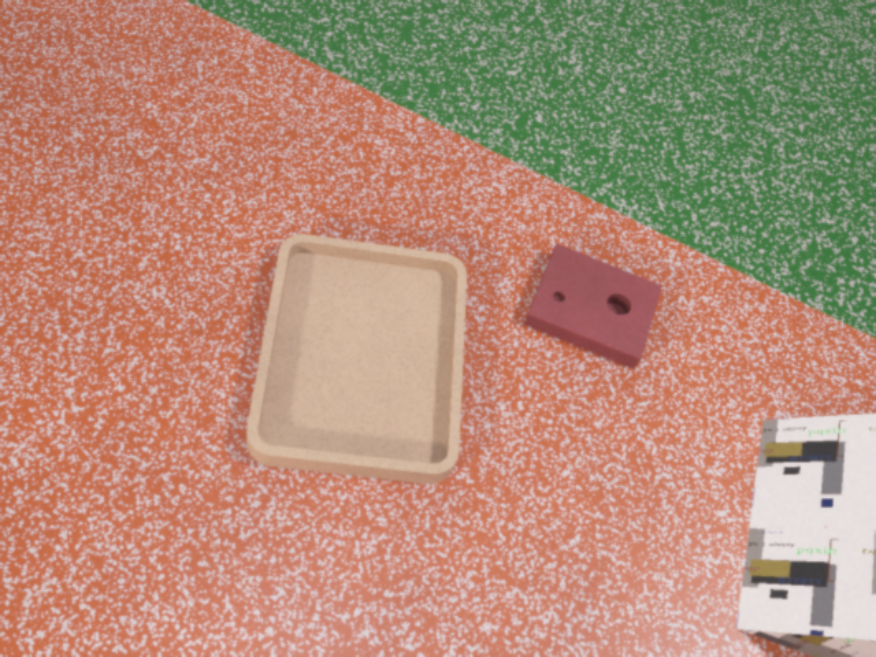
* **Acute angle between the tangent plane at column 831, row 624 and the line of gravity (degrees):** 46
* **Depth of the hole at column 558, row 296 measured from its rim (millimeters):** 4
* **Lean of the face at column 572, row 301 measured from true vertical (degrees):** 90
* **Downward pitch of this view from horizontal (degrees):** 57
